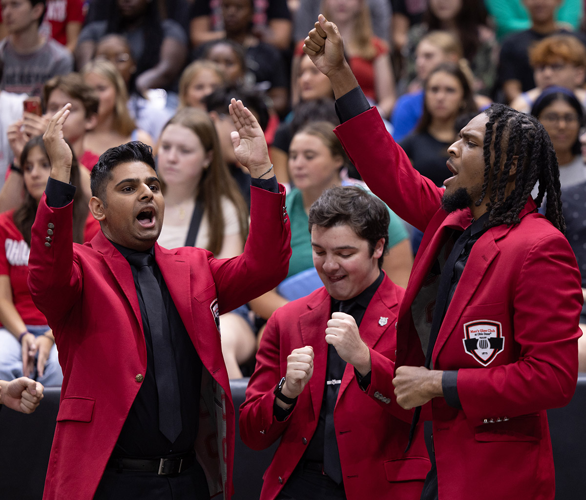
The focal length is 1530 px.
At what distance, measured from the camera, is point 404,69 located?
48.3 ft

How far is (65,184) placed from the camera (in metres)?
4.68

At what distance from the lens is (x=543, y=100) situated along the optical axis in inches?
377

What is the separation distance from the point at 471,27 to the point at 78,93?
5.10 metres

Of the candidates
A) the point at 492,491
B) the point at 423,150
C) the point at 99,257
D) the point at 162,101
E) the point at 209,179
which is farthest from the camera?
the point at 162,101

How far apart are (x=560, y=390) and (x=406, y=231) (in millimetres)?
4640

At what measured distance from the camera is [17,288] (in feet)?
26.7

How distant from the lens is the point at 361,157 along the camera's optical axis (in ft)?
16.0

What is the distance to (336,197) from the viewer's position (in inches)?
224

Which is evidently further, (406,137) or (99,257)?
(406,137)

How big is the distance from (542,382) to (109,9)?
401 inches

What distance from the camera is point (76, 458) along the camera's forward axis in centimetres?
474

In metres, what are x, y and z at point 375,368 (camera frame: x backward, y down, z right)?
(-4.97, 0.38, 0.27)

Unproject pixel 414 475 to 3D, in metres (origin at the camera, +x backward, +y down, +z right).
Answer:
(-5.19, 0.77, 0.41)

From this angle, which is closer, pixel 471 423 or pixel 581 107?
pixel 471 423

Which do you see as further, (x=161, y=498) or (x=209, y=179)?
(x=209, y=179)

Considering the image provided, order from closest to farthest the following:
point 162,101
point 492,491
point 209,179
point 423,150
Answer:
point 492,491 < point 209,179 < point 423,150 < point 162,101

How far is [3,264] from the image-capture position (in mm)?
8070

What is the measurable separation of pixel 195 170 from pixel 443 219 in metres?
3.90

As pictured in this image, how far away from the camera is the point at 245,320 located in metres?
8.71

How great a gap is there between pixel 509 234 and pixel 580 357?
293 centimetres

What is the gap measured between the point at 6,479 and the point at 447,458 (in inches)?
117

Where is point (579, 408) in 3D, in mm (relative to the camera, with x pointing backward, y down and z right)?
(-6645, 687, 1246)
